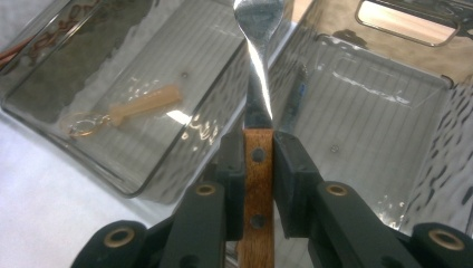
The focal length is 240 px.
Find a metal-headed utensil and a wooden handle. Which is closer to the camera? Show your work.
Metal-headed utensil: pixel (258, 13), depth ≈ 9.7 cm
Wooden handle: pixel (166, 95), depth ≈ 26.3 cm
Compare the depths: 9.7 < 26.3
Closer to the camera: metal-headed utensil
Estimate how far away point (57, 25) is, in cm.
23.2
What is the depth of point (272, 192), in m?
0.09
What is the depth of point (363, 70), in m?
0.27
